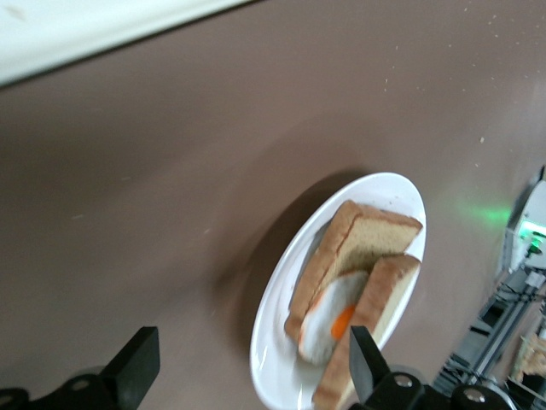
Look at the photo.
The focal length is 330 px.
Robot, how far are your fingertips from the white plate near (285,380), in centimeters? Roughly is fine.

14 centimeters

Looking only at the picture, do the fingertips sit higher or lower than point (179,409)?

higher

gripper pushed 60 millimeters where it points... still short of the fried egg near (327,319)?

yes

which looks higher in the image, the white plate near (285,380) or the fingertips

the fingertips

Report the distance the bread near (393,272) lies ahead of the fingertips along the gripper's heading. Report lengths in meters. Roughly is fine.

0.09 meters

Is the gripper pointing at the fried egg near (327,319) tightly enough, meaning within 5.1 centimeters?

no

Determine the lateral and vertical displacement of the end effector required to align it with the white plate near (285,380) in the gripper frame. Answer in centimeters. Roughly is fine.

right 2 centimeters, down 9 centimeters

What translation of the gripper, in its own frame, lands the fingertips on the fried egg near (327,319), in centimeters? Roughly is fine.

right 5 centimeters, down 4 centimeters, forward 10 centimeters

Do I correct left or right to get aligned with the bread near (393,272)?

right

